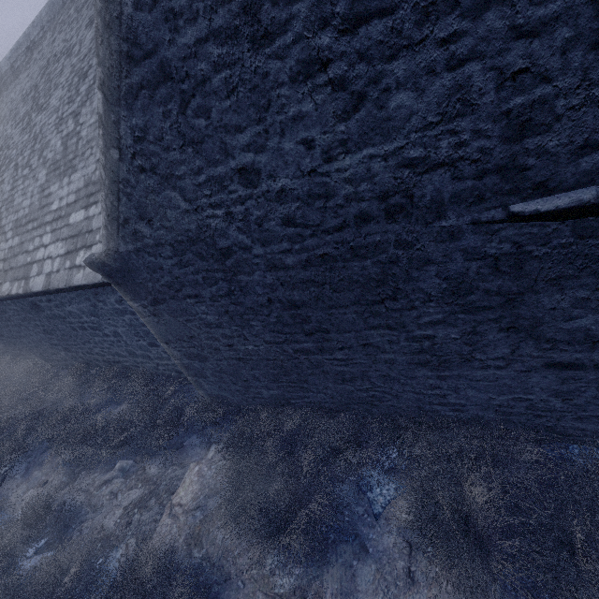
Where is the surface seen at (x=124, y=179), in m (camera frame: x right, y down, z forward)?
(-1.73, -1.19, 2.96)

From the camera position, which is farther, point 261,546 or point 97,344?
point 97,344

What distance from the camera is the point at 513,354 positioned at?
2.76m

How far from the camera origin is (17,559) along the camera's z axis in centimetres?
437

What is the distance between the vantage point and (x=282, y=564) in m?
3.27

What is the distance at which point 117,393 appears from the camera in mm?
7188

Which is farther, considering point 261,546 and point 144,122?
point 261,546

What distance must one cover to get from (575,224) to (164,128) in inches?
124

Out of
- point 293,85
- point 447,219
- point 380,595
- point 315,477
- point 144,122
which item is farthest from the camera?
point 315,477

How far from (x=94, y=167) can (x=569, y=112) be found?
6.67 m

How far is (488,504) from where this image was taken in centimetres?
275

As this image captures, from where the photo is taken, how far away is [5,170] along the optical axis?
8.42 m

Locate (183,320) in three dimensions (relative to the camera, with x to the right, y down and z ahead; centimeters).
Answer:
(-159, 29, 412)

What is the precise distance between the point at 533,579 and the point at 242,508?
9.79 ft

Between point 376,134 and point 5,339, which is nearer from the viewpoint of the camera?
point 376,134

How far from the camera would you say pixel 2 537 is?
4.71 metres

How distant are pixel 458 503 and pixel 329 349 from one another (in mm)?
1928

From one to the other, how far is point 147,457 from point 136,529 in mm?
1044

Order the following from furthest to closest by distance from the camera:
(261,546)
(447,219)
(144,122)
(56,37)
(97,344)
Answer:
(56,37) → (97,344) → (261,546) → (144,122) → (447,219)

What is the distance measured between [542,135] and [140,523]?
6.04 m

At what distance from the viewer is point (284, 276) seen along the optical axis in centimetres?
307

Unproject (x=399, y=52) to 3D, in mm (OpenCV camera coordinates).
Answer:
(581, -1438, 1746)

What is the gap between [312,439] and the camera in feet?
13.5
